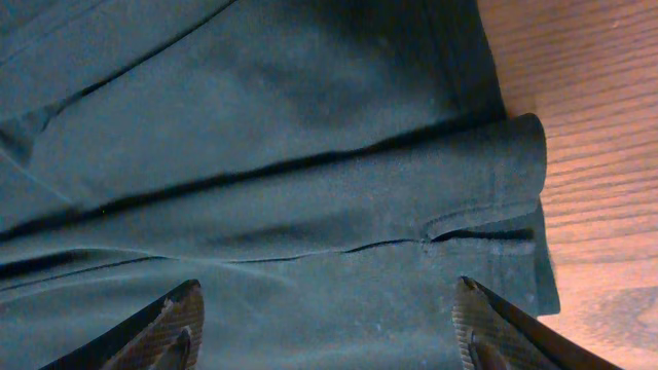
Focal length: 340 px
1. For the fabric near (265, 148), what's the left/right correction for the gripper? Answer in centimetres. Format: JSON Positive means left.
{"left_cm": 3.0}
